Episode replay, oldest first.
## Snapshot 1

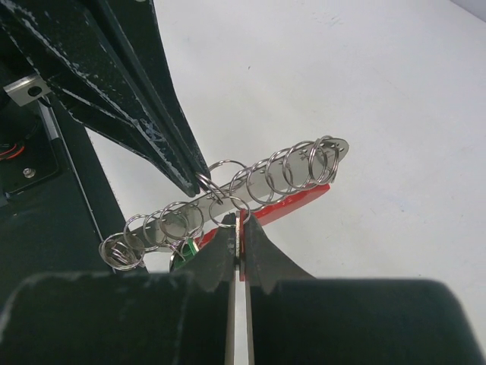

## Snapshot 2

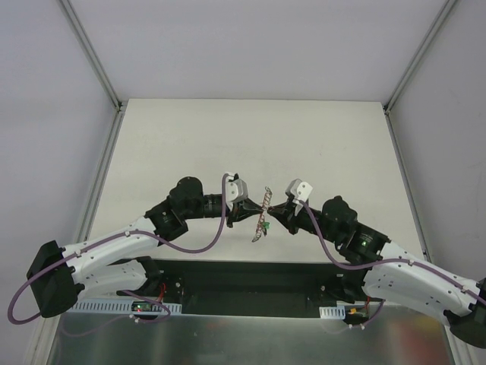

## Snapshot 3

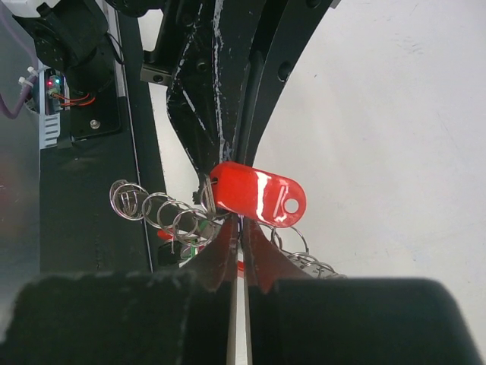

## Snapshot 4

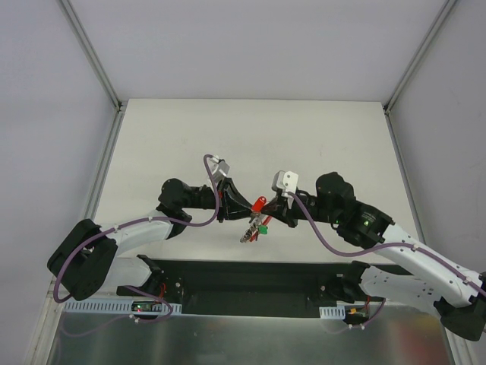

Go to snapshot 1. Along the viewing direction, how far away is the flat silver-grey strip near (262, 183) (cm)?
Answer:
14.3
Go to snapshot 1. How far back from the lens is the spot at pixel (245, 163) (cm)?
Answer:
40.1
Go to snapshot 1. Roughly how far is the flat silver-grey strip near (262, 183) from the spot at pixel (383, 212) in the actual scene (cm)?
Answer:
27.9
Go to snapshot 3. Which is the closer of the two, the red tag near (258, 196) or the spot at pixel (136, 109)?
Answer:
red tag near (258, 196)
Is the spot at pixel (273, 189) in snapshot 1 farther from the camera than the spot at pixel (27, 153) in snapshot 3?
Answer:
no
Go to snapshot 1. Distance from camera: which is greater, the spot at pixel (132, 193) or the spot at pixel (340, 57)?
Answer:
spot at pixel (340, 57)
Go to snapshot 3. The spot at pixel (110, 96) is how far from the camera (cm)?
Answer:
44.5
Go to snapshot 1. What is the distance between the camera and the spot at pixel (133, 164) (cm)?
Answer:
40.1
